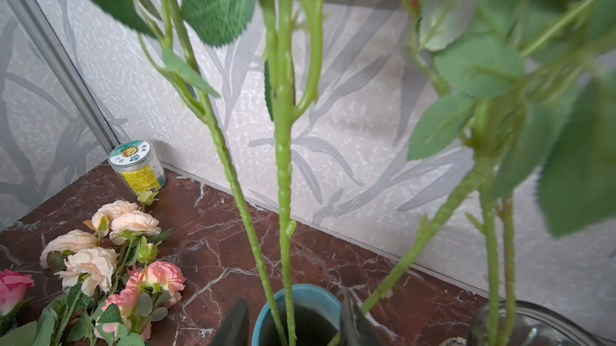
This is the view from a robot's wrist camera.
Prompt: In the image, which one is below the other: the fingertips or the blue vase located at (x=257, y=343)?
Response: the blue vase located at (x=257, y=343)

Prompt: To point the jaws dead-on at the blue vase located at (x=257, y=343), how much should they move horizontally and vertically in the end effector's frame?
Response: left 0.024 m and down 0.074 m

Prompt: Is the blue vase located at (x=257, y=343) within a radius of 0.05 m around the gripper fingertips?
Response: no

